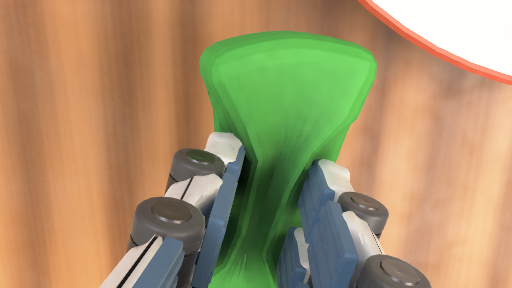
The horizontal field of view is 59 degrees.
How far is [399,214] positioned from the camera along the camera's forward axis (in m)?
0.26

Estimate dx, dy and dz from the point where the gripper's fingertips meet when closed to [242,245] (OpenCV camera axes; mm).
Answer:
(-7, 8, 20)

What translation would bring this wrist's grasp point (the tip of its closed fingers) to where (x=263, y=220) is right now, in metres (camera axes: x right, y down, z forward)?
(0.001, -0.001, 0.020)

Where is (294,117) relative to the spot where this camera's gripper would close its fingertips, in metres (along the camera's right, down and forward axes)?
(0.011, -0.038, 0.003)

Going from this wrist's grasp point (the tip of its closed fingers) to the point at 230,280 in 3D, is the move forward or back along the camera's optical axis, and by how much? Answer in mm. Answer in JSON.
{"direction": "forward", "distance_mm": 28}

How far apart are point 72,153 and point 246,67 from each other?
0.15 metres

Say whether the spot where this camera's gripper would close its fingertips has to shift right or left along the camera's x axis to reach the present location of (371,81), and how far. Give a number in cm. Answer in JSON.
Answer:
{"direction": "right", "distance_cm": 3.6}

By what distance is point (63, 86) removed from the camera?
23.9cm

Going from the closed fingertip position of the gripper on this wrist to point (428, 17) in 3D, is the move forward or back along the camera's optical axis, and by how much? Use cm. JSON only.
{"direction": "forward", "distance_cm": 3.1}

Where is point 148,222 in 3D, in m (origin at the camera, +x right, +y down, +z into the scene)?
(-0.021, 0.015, 0.088)

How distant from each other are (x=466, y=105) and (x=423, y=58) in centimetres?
3.5

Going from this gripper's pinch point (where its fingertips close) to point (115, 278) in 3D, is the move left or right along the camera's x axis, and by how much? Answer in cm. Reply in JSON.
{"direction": "left", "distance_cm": 2.6}

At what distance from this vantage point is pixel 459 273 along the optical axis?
265 mm

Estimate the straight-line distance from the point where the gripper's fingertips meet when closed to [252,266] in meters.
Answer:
0.03

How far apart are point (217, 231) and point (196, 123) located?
5.84 inches

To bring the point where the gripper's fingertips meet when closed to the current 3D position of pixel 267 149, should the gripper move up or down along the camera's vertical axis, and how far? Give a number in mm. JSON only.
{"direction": "up", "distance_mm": 27}

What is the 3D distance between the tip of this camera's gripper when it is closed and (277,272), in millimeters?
27

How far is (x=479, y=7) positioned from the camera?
0.19 metres

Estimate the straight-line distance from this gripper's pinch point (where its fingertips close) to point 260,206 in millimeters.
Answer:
18

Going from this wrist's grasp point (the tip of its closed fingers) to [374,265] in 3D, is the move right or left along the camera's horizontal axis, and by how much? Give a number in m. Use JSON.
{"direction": "right", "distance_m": 0.024}
